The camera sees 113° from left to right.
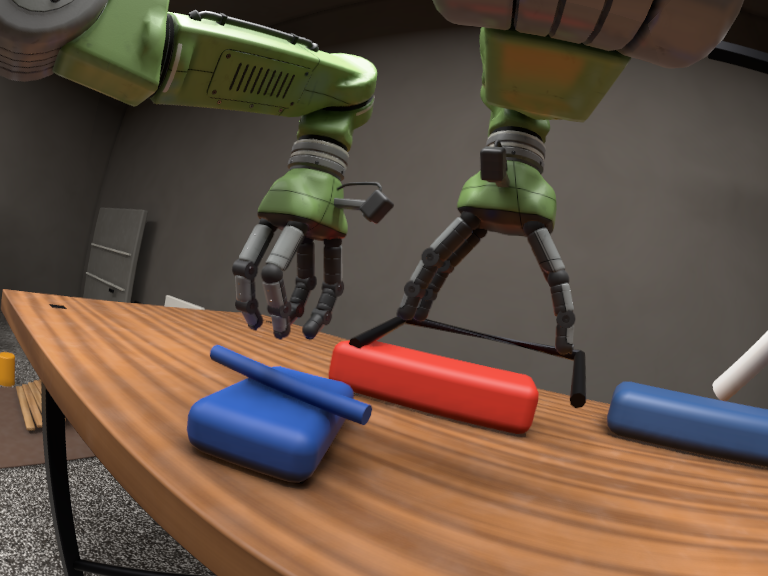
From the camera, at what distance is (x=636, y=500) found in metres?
0.32

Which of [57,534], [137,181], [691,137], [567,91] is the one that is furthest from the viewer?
[137,181]

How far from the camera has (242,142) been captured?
2.54 meters

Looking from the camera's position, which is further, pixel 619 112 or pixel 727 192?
pixel 619 112

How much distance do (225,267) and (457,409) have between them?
2.25 m

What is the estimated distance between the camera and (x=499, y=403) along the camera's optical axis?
538mm

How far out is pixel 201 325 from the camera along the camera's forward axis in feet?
2.94

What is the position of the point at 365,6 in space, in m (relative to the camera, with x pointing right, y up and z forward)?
(-0.128, 1.951, 2.216)

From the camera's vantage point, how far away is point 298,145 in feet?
1.18

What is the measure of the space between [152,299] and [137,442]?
3079 mm

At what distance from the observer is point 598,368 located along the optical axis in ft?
4.76

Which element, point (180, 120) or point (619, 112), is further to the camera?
point (180, 120)

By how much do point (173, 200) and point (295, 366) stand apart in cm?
278.5

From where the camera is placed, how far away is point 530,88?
6.24 inches

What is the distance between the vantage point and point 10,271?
2805 mm

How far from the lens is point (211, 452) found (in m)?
0.28

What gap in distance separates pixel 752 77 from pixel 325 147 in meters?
2.30

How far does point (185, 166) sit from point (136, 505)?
2594mm

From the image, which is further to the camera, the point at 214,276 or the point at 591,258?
the point at 214,276

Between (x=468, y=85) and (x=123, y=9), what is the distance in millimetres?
1985

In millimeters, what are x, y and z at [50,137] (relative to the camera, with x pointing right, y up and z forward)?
(-3637, 1641, 2928)

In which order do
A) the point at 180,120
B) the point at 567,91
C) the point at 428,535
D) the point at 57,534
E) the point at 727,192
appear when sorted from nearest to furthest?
the point at 567,91 < the point at 428,535 < the point at 57,534 < the point at 727,192 < the point at 180,120

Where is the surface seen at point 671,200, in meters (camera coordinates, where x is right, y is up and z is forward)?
(1.264, 0.385, 1.363)
